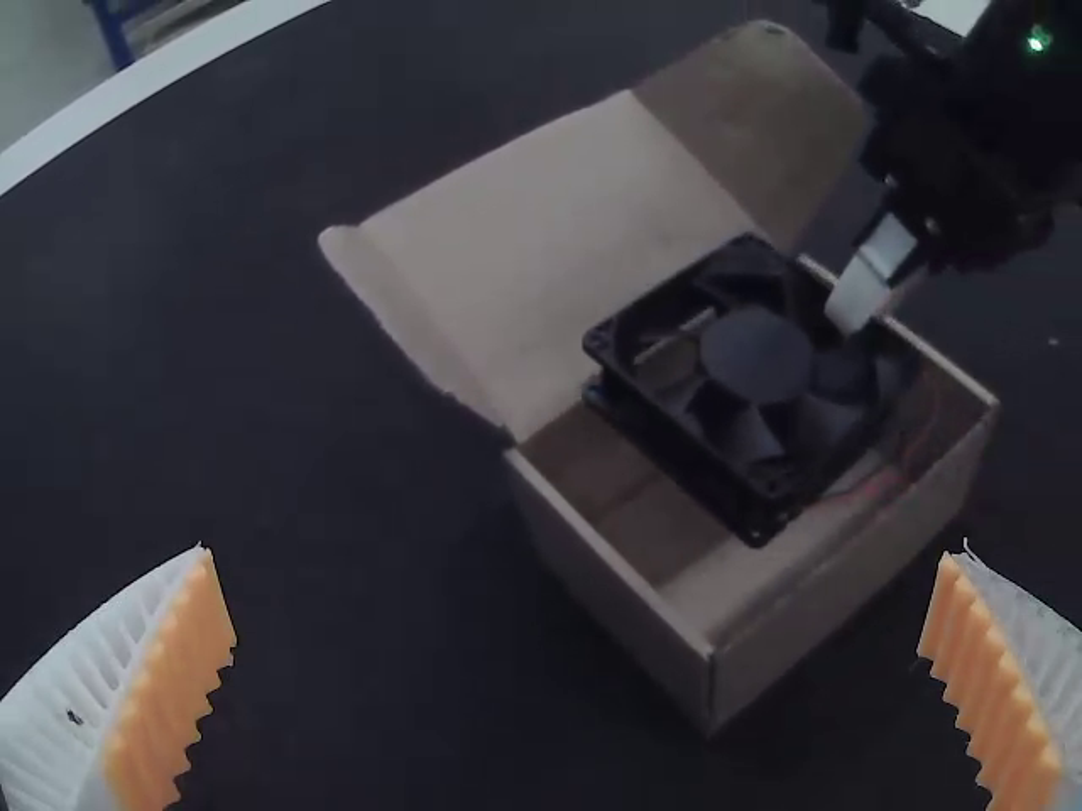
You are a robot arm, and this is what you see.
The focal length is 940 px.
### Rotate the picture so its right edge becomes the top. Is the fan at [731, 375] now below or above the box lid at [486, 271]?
above

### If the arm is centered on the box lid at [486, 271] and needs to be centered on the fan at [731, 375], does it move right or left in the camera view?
right

